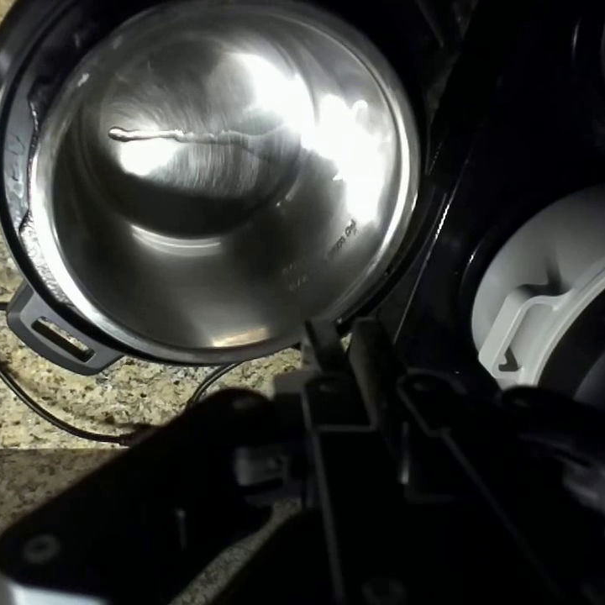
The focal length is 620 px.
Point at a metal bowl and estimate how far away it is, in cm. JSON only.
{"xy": [228, 156], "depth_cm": 42.2}
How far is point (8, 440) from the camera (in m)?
0.63
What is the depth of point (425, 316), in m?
0.60
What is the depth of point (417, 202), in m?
0.34
